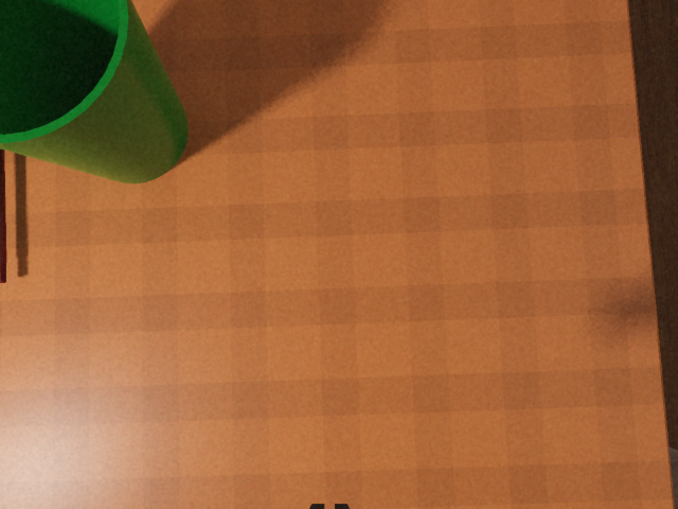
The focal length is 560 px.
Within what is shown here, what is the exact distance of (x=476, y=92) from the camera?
0.301 metres

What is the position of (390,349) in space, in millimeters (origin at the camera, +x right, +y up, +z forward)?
(26, -48, 288)

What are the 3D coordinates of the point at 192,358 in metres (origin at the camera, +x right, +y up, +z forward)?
(-0.075, -0.054, 0.290)

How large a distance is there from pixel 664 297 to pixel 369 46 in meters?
0.954

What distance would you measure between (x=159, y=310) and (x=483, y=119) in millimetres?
197

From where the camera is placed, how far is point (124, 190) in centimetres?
29.9

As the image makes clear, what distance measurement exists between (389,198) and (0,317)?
0.212 meters

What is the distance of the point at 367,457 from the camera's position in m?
0.283

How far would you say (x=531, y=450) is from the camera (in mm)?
282

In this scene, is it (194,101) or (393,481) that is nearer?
(393,481)

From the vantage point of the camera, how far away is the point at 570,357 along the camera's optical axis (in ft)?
0.940

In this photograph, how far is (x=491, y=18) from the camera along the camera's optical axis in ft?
1.000

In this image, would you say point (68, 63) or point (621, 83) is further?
point (621, 83)

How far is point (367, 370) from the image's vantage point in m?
0.288

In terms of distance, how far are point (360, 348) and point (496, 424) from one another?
0.255 feet

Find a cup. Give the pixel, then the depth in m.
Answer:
[66,68], 0.271 m

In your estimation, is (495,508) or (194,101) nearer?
(495,508)

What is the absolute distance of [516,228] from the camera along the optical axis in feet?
0.963
